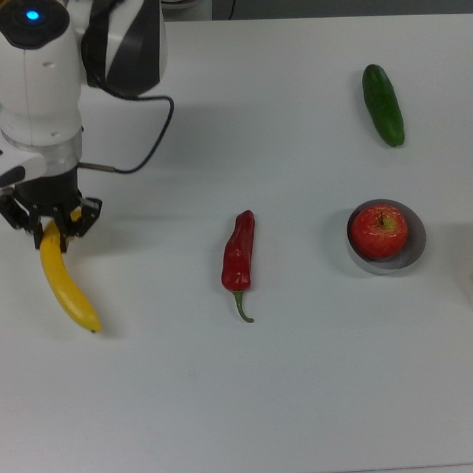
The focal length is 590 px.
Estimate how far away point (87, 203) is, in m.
0.757
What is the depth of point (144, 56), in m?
0.643
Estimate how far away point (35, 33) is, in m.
0.546
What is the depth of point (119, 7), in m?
0.640
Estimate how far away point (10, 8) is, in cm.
55.5
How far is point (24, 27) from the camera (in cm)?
54.7
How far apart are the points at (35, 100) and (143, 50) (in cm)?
13.3
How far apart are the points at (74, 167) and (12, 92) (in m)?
0.150
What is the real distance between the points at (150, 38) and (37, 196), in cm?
22.8
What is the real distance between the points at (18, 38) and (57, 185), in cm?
19.5
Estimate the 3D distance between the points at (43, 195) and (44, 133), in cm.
10.2
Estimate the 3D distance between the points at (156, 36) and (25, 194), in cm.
24.1
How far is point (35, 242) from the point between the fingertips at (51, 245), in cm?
2.7
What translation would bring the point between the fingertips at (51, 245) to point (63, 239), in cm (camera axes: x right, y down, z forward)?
2.4, -0.9, -2.8
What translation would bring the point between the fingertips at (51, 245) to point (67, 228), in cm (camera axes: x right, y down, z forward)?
3.6, -2.3, -4.8
